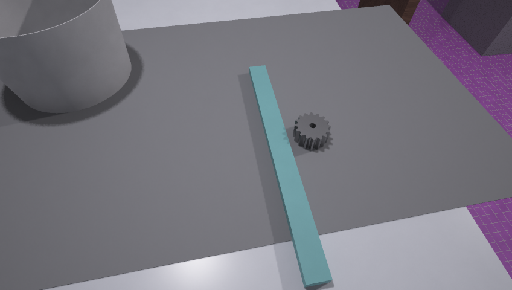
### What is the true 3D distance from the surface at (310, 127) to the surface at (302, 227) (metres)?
0.120 m.

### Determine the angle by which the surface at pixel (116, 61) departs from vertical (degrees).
5°.

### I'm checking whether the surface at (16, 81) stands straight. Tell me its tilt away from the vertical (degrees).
4°.

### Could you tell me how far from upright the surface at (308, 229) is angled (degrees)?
90°.

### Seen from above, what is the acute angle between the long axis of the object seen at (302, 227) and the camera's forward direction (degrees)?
11°.

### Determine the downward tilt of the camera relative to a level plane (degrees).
53°.

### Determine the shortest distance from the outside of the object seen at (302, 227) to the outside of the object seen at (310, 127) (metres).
0.009 m.

